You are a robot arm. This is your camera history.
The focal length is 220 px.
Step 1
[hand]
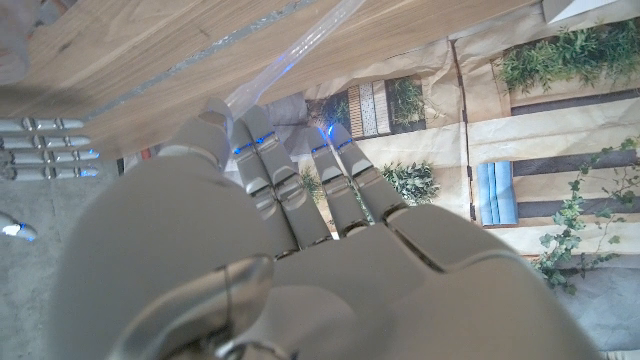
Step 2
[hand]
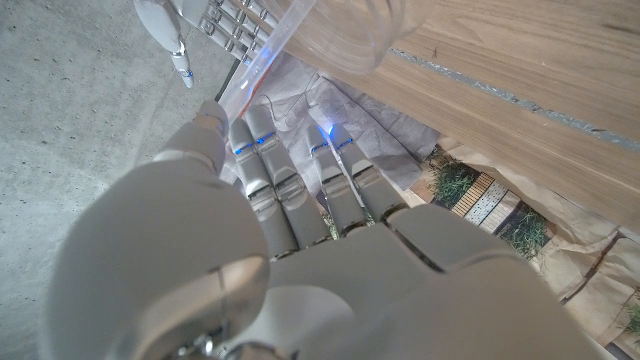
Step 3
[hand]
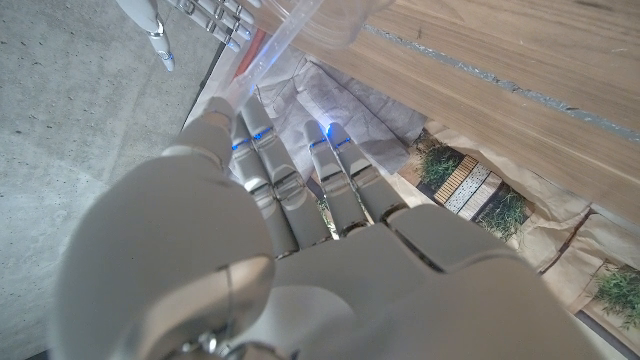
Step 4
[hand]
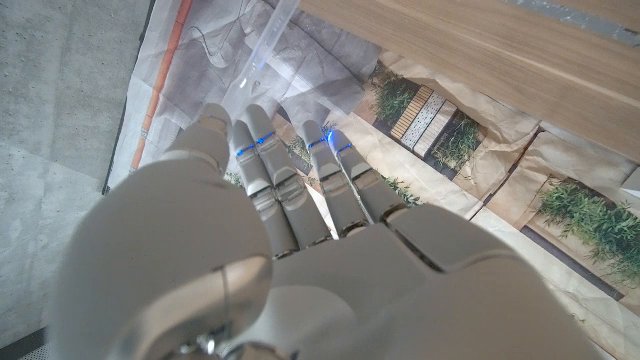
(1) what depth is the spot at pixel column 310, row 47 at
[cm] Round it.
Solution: Approximately 58 centimeters
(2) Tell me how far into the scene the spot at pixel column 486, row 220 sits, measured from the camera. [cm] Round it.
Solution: Approximately 46 centimeters
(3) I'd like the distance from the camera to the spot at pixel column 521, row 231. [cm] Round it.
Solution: Approximately 44 centimeters
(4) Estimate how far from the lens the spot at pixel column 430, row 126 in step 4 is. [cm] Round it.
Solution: Approximately 48 centimeters
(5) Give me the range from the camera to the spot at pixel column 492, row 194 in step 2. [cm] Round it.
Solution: Approximately 49 centimeters
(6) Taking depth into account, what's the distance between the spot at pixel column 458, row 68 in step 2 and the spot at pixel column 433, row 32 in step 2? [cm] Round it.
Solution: Approximately 6 centimeters
